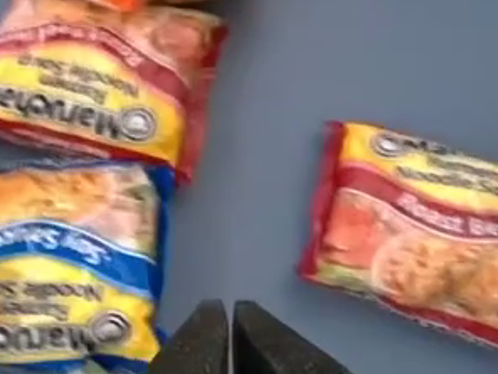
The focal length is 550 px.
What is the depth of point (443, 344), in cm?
28.8
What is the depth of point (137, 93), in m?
0.29
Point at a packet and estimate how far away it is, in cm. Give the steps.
Pixel: (438, 221)
Edge pixels: (431, 325), (474, 159)
Size in the image = sqrt((474 - 431)^2 + (325 - 159)^2) = 171 px
Real size ≈ 9.2 cm
Depth = focal length * real size / size in the image = 550 * 9.2 / 171 = 29.6 cm
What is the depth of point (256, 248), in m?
0.30
